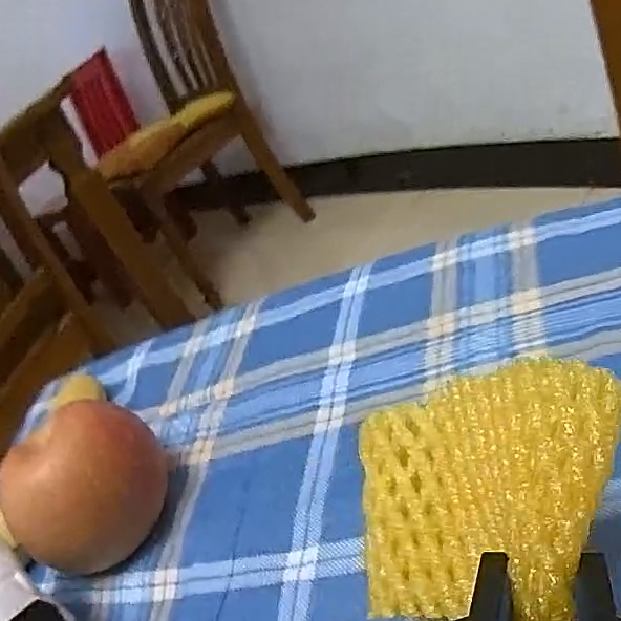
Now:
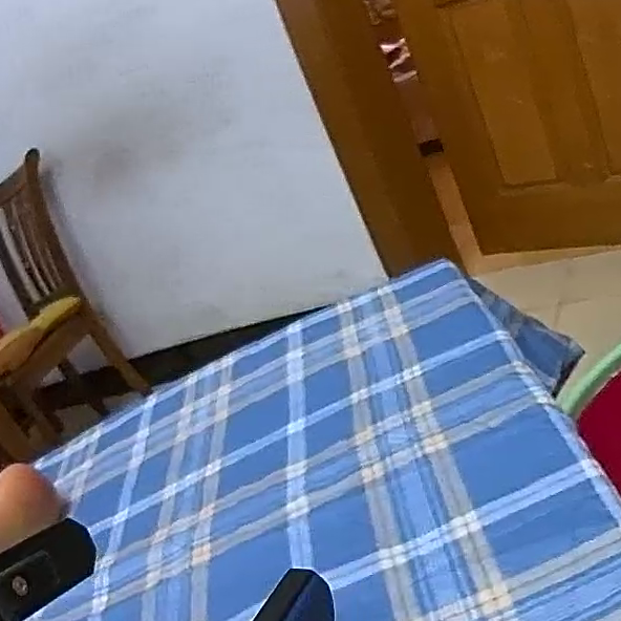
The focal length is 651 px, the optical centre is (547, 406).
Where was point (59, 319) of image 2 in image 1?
[206, 117]
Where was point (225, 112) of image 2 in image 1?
out of view
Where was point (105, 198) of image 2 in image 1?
out of view
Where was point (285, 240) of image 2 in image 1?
[500, 60]
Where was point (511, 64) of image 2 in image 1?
out of view
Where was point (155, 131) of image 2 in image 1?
out of view
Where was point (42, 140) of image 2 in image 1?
out of view
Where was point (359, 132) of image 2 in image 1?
out of view
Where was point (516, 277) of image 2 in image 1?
out of view
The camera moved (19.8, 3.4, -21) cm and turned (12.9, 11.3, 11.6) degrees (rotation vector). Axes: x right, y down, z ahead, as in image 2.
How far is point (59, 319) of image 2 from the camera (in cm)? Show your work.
Same point in image 1: (206, 117)
Lens distortion: too large to triangulate
Depth ≈ 147.5 cm
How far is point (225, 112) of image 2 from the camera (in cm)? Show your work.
Same point in image 1: out of view, so can't triangulate
Depth ≈ 131.5 cm
